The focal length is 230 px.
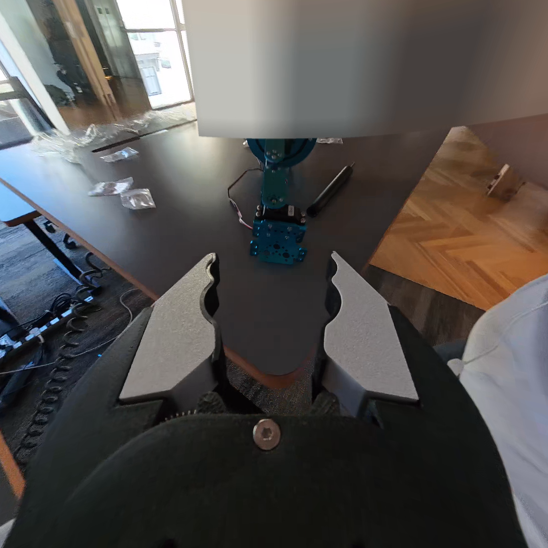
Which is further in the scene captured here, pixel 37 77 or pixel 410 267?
pixel 37 77

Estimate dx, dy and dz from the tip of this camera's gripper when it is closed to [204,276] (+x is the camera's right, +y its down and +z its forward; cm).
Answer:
(-3.2, 1.6, -4.4)

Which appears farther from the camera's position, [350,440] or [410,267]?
[410,267]

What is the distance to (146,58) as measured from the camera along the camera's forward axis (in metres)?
3.083

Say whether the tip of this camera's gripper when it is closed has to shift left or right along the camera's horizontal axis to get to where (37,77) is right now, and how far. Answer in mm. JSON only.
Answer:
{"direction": "left", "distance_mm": 2034}

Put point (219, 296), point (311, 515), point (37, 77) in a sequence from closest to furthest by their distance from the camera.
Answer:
point (311, 515)
point (219, 296)
point (37, 77)

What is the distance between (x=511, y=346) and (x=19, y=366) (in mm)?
1922

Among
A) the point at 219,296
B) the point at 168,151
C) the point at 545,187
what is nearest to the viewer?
the point at 219,296

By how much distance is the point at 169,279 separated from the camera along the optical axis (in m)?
0.244

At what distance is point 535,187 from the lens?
2555mm

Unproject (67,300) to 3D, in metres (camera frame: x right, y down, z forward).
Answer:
(-1.327, 0.170, 1.477)

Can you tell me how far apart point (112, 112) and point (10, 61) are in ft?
2.487

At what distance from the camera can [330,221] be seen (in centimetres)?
31.4

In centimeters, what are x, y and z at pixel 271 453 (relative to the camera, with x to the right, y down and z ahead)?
(-0.1, 3.7, 4.7)

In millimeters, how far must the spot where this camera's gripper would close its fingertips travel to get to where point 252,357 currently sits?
92

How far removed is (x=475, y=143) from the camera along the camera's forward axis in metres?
3.430

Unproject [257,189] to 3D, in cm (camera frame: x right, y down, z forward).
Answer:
(-2.7, -13.8, 37.5)

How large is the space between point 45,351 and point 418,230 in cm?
275.4

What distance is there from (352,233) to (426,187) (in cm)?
289.6

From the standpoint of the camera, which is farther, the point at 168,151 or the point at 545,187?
the point at 168,151

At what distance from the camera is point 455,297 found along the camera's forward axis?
4.990ft

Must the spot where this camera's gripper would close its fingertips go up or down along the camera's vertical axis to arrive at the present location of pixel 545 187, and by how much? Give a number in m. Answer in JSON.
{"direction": "up", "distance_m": 0.083}

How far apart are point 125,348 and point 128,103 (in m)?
3.512

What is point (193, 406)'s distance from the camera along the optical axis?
2.71 inches

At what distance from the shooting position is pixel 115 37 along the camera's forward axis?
87.74 inches

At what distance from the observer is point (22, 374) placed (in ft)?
3.814

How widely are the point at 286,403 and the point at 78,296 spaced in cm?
146.7
